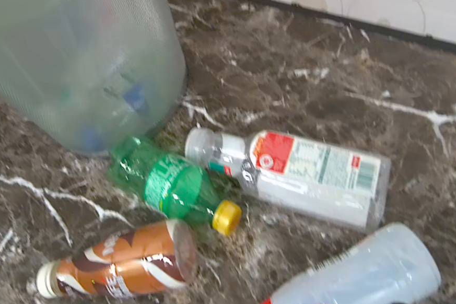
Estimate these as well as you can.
Q: Ranked by vertical place in the image, with rank 1 nearest the top edge, which of the green bottle near x=154, y=174 or the brown bottle near x=143, y=261 has the lower-numbered rank?
A: The green bottle.
Q: If the image is covered over from the bottom upward, is the brown bottle near x=143, y=261 hidden before the green bottle near x=154, y=174?
A: Yes.
